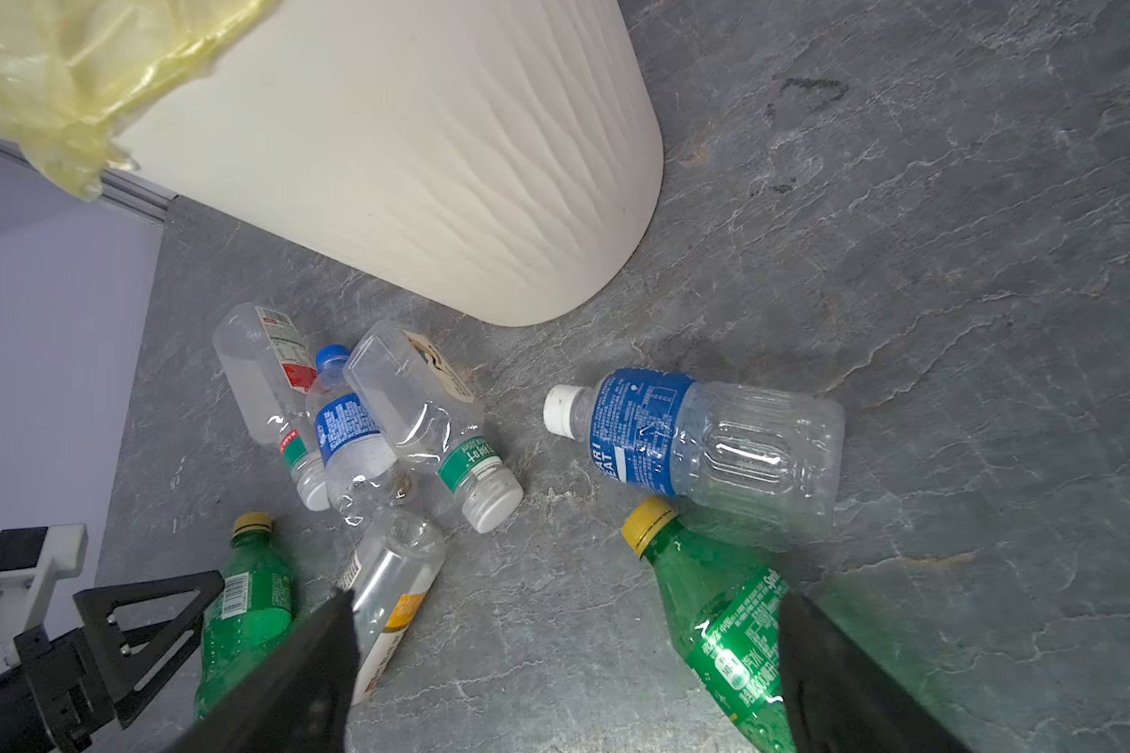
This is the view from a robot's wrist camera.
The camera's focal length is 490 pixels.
- Moving your eyes upward from the bottom of the picture, which do you hit first: the Pocari bottle seen at (744,448) or the green bottle seen at (720,591)?
= the green bottle
- If a scanner read this picture from top to bottom, which of the Pocari bottle seen at (744,448) or the green bottle seen at (720,591) would get scanned first?
= the Pocari bottle
